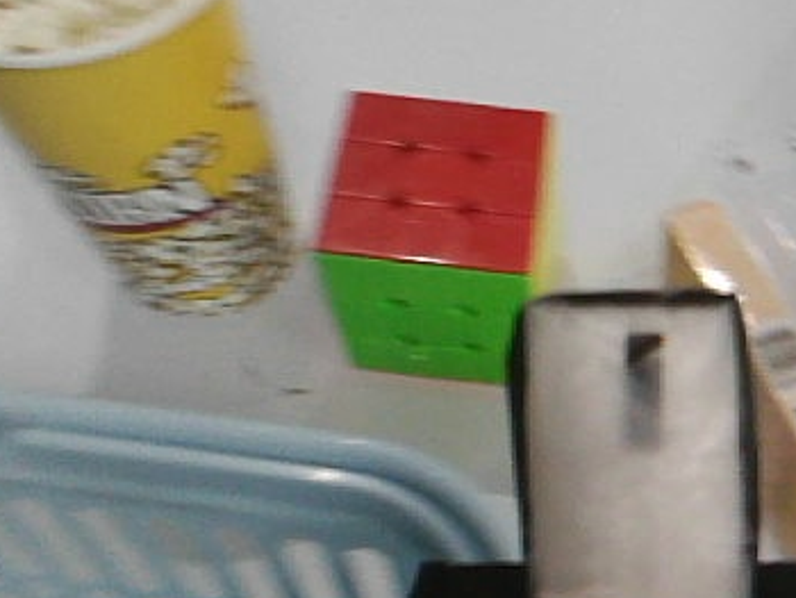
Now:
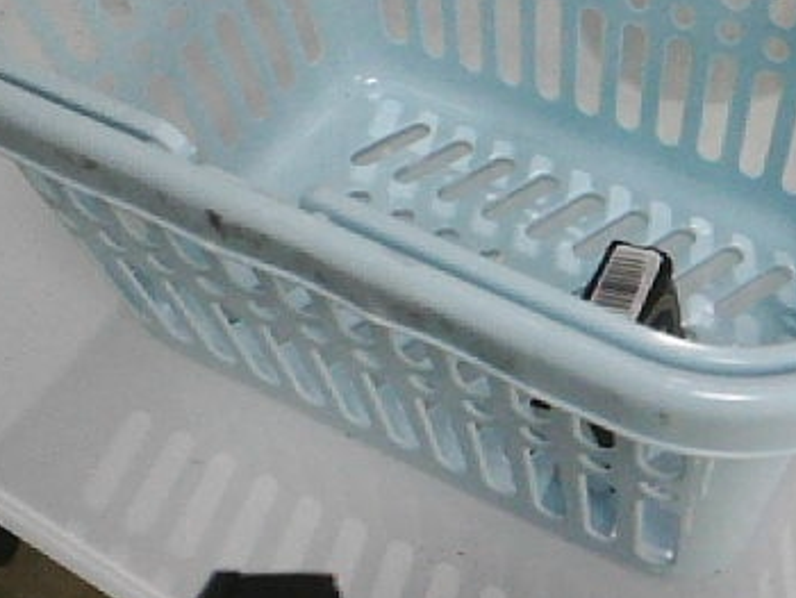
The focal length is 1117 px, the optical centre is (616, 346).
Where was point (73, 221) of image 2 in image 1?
out of view
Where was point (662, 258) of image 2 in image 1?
out of view
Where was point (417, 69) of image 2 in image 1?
out of view
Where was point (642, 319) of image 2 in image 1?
out of view
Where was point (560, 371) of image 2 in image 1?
out of view
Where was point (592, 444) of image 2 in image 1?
out of view
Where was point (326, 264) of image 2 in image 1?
out of view
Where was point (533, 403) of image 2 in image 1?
out of view
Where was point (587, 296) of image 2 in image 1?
out of view
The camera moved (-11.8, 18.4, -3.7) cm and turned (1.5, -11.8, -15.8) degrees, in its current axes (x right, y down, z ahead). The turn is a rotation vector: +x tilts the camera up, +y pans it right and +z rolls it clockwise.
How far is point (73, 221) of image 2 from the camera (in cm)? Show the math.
Match in image 1: out of view, so can't triangulate
Estimated depth ≈ 35.9 cm
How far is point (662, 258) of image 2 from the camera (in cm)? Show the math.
Match in image 1: out of view, so can't triangulate
Estimated depth ≈ 38.9 cm
